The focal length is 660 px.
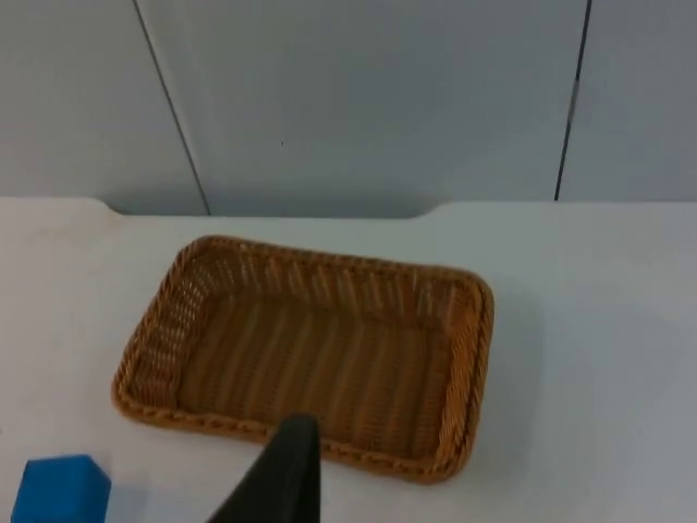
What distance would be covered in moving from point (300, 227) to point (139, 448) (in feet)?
0.963

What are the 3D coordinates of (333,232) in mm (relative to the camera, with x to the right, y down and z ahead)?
(-15, -53, 731)

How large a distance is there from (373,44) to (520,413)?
0.354m

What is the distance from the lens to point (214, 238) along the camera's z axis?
0.646 metres

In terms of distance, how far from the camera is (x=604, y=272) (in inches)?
25.61

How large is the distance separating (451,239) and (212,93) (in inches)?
11.36

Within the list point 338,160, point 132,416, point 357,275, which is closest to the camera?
point 132,416

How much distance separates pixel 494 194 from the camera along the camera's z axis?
2.397 feet

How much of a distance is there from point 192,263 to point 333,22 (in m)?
0.258

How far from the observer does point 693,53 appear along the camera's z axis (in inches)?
22.85

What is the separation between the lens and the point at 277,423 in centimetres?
56.4

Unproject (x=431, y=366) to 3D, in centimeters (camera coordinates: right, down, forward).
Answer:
(7.4, 7.6, 58.3)

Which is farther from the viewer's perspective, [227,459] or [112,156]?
[112,156]

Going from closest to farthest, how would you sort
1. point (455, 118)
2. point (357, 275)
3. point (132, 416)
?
point (132, 416), point (357, 275), point (455, 118)

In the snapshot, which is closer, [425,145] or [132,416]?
[132,416]

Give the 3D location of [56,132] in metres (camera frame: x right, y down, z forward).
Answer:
(-0.323, -0.164, 0.743)

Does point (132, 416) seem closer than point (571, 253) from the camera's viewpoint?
Yes

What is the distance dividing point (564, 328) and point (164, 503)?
0.379m

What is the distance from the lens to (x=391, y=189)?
0.743 metres

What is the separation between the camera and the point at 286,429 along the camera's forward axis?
4.25 inches

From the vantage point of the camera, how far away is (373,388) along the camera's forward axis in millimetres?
576

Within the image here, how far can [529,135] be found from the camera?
0.667 metres

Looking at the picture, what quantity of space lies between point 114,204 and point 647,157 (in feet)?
1.985
